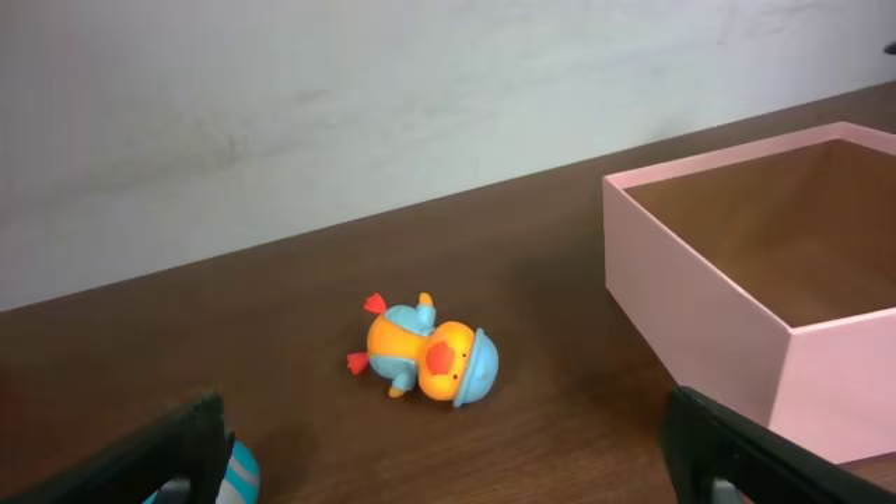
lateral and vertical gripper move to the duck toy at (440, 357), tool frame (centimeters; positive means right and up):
[-1, -12]
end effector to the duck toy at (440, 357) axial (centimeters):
16
